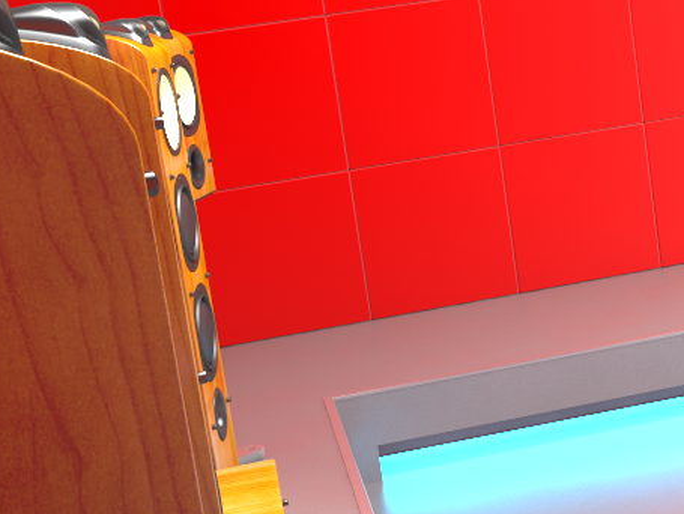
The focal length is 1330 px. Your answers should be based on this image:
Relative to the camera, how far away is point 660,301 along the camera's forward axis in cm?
403

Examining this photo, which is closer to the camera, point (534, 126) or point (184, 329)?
point (184, 329)

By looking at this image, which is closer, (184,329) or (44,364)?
(44,364)

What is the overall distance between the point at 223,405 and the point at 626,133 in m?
2.23

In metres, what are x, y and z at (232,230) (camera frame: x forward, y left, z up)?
(4.29, 0.35, 0.09)

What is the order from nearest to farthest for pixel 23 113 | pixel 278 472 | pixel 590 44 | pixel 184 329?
pixel 23 113, pixel 184 329, pixel 278 472, pixel 590 44

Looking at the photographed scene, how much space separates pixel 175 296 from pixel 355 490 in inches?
77.8

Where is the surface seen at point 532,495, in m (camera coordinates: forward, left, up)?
(3.36, -0.48, -0.60)

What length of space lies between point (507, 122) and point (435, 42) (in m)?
0.35

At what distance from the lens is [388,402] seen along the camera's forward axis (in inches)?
142

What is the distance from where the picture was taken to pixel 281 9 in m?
4.19

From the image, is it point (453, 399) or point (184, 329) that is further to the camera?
point (453, 399)

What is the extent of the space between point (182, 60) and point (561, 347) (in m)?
1.39

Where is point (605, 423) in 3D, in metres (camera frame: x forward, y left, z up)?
(3.79, -0.75, -0.48)

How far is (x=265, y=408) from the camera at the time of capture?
11.8ft

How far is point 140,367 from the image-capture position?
0.47 meters

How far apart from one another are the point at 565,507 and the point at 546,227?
1.35 metres

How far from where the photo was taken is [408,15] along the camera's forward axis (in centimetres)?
423

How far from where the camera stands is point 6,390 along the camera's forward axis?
46cm

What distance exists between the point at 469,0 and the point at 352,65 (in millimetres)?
433

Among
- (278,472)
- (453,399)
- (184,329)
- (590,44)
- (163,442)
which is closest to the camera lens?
(163,442)

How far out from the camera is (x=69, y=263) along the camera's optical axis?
1.51 feet

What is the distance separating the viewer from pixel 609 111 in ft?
14.3
